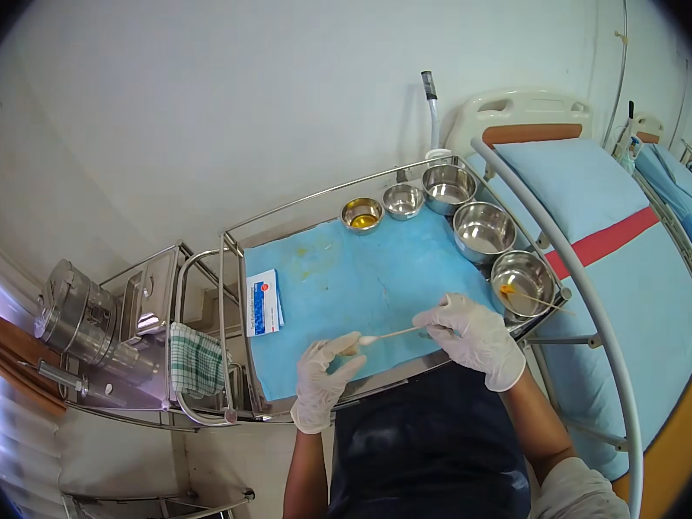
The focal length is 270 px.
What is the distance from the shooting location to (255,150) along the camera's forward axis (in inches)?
40.49

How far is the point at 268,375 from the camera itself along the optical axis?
40.3 cm

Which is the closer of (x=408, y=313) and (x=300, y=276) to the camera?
(x=408, y=313)

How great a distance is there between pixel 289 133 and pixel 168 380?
3.166 ft

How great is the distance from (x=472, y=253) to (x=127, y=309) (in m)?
0.867

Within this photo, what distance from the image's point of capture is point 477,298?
0.407 metres

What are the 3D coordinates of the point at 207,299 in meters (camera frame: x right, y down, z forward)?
(-0.816, 0.232, 1.398)

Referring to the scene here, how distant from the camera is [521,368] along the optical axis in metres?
0.246

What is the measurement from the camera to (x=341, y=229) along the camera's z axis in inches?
21.50

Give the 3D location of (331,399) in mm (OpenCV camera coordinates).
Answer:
(-20, 192, 328)

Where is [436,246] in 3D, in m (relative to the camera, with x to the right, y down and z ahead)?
(0.171, -0.025, 0.480)

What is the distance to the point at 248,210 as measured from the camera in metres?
1.111

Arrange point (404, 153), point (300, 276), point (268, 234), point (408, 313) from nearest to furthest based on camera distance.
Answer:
point (408, 313)
point (300, 276)
point (268, 234)
point (404, 153)

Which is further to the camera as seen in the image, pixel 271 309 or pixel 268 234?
pixel 268 234

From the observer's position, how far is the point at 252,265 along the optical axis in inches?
21.36

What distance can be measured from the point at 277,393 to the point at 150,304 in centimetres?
37.9

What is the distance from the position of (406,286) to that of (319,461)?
1.085 feet

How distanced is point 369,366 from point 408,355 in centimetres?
6.3

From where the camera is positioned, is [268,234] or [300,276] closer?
[300,276]

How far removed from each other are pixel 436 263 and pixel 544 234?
26.3cm

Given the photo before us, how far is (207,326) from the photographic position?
140.3 cm

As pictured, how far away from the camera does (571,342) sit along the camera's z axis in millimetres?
417

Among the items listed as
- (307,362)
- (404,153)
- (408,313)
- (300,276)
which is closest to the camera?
(307,362)
